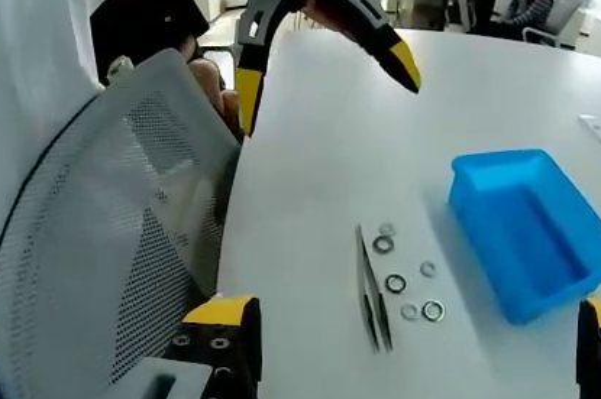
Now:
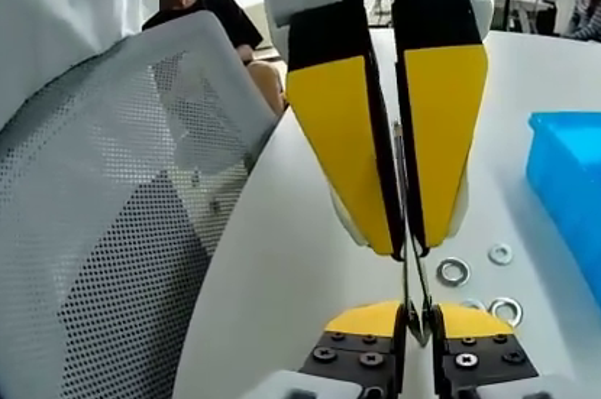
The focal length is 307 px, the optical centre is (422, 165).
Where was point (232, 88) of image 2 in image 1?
[198, 120]
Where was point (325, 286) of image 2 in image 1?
[308, 300]
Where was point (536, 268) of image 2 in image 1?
[455, 277]
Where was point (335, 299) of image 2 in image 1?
[317, 308]
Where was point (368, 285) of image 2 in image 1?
[338, 296]
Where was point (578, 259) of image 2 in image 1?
[486, 270]
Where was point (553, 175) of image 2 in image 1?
[469, 208]
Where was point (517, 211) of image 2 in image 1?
[441, 232]
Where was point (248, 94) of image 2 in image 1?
[211, 123]
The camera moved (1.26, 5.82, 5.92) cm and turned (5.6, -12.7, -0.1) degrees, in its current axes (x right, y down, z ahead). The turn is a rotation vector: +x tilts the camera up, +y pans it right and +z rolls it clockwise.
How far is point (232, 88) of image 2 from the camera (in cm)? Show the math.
In image 1: (198, 120)
Lens distortion: too large to triangulate
Depth by eye ~ 26.7 cm
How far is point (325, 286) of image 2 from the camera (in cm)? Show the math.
In image 1: (308, 300)
Lens distortion: too large to triangulate
Depth by eye ~ 15.6 cm
